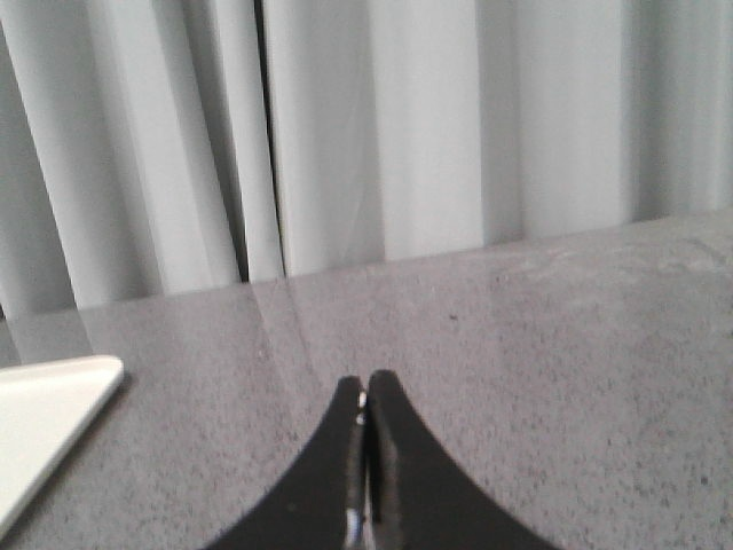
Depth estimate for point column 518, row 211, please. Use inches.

Estimated at 27.9 inches.

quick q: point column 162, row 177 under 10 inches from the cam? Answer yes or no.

no

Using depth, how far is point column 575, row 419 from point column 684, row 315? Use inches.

It's about 6.6 inches.

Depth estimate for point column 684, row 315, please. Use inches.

The depth is 16.8 inches.

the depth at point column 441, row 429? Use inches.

Around 13.0 inches.

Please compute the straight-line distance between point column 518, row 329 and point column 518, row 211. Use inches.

It comes to 11.8 inches.

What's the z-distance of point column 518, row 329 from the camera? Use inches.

It's roughly 17.4 inches from the lens.

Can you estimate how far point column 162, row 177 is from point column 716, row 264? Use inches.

Estimated: 22.2 inches.

